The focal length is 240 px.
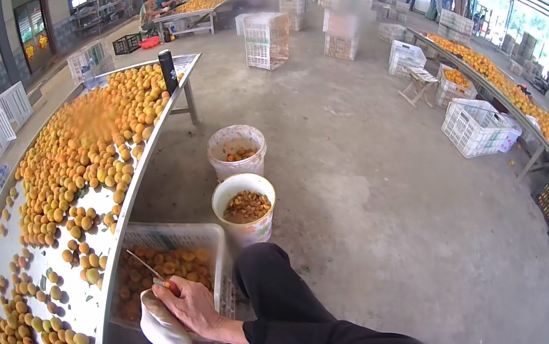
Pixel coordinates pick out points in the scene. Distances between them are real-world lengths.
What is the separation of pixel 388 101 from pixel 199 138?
1.457m

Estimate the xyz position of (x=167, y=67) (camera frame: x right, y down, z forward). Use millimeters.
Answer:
(-501, -483, 979)

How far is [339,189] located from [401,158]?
0.466m

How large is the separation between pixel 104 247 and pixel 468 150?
1926mm

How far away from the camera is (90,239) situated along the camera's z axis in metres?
0.581

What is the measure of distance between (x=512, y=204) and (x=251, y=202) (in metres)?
1.574

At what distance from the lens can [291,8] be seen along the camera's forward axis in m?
2.756

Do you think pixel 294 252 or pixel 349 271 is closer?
pixel 349 271

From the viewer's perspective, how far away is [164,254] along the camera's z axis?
828 mm

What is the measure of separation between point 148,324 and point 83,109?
136.6 cm

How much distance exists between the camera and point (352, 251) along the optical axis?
3.046ft

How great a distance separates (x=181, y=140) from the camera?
1487 mm

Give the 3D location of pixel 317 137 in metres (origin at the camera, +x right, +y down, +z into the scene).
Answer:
(0.261, -0.208, 1.449)

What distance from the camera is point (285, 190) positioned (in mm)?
1189

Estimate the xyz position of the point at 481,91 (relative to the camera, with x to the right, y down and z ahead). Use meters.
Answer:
(2.479, -1.013, 2.026)

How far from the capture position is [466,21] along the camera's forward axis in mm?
2183

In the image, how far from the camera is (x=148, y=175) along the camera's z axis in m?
1.348

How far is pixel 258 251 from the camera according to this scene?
0.487m

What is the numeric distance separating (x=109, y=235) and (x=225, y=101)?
1.385 meters

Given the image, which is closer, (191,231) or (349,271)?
(191,231)

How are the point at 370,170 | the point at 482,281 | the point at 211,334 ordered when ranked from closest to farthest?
the point at 211,334 → the point at 482,281 → the point at 370,170

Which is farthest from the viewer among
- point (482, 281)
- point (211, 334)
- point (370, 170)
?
point (370, 170)

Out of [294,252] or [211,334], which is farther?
[294,252]
